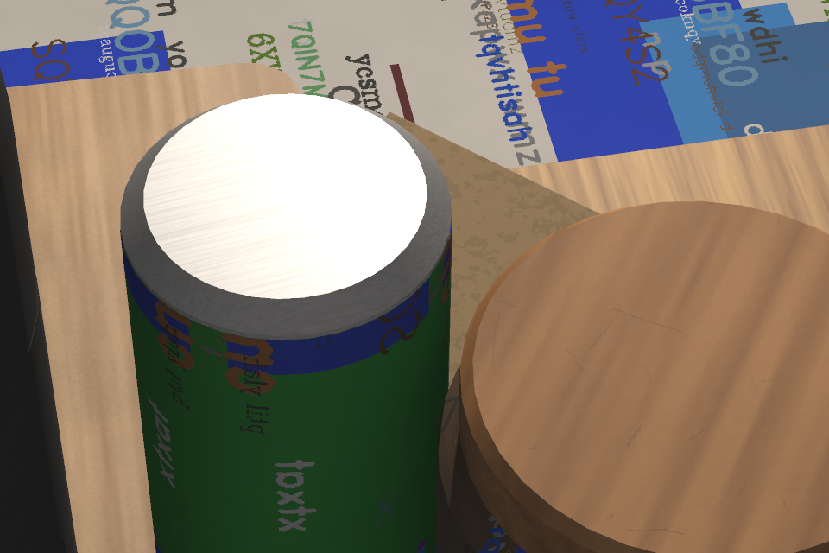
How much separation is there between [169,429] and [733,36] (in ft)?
4.684

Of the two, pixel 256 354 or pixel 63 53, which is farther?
pixel 63 53

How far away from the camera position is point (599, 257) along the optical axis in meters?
0.451

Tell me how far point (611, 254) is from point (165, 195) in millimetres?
76

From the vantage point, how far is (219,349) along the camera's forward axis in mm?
420

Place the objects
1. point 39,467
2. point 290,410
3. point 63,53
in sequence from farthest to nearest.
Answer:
point 63,53 > point 290,410 > point 39,467

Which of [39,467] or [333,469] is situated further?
[333,469]

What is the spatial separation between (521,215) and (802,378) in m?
0.143

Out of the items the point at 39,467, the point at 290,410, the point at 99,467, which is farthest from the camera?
the point at 99,467

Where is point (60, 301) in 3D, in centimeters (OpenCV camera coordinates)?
(-7.7, 0.5, 59.3)

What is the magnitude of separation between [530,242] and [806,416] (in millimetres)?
143

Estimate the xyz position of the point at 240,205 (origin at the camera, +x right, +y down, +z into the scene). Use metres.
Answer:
(-0.027, -0.011, 0.428)

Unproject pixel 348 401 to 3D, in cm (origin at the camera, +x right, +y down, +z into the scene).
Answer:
(-1.0, 2.0, 43.0)

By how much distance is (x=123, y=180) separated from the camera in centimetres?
61.8

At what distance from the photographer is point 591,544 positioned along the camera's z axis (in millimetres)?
413

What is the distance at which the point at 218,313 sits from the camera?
416 millimetres

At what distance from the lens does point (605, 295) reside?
0.445 m

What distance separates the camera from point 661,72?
1814 mm

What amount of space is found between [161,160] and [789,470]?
11.1 centimetres

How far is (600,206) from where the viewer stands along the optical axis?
2.020 ft

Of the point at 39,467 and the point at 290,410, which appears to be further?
the point at 290,410

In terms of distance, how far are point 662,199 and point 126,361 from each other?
129 mm

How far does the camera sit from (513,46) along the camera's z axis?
1831 millimetres
